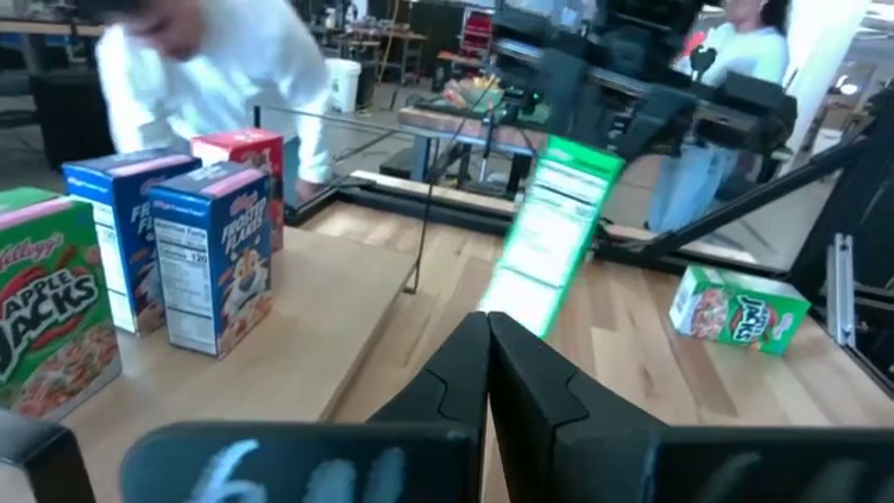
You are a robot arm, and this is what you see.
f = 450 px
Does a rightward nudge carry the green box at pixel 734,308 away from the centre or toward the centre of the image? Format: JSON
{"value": "away from the centre"}
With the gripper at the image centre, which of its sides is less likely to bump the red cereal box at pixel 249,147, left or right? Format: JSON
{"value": "right"}
